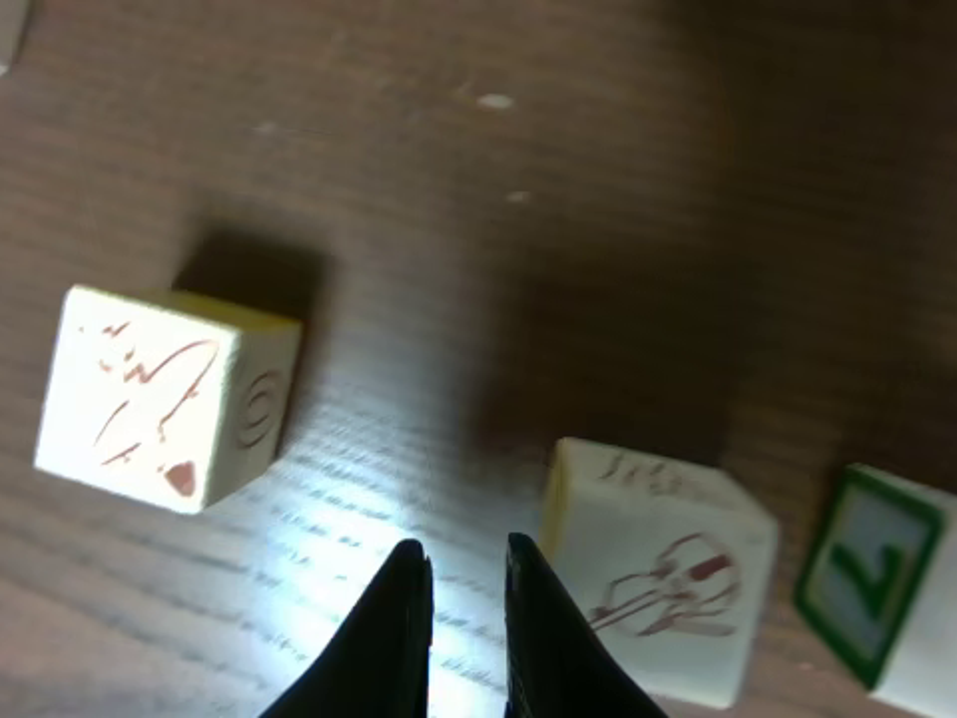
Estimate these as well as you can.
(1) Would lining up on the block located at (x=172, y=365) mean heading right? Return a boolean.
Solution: false
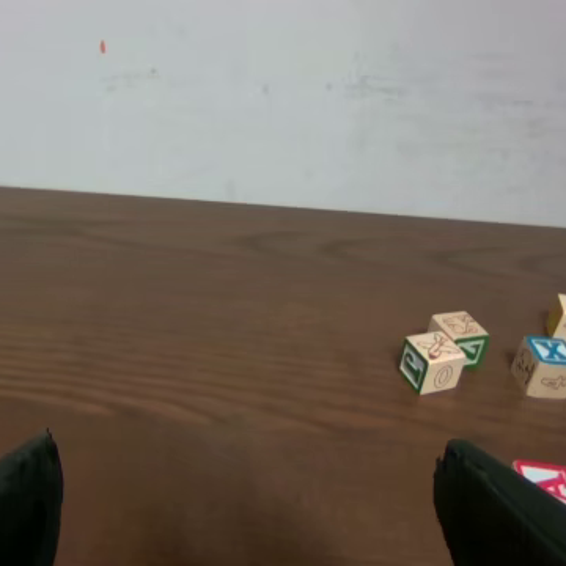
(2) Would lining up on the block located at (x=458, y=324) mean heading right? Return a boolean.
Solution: true
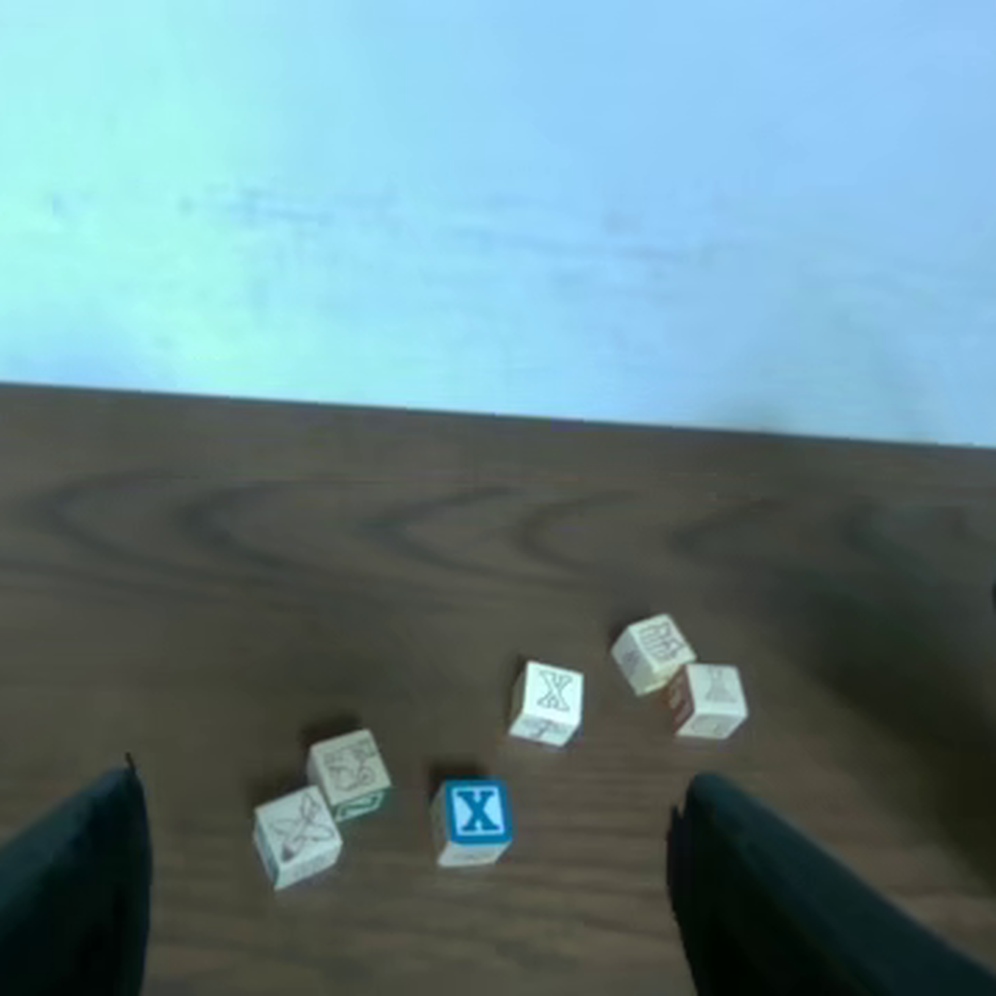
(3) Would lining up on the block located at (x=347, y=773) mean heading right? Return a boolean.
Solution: false
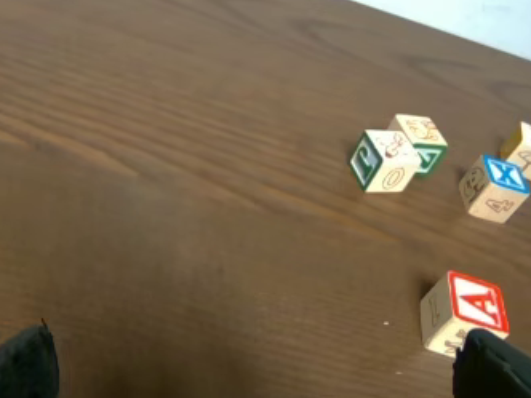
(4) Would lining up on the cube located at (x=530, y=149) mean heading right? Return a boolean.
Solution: true
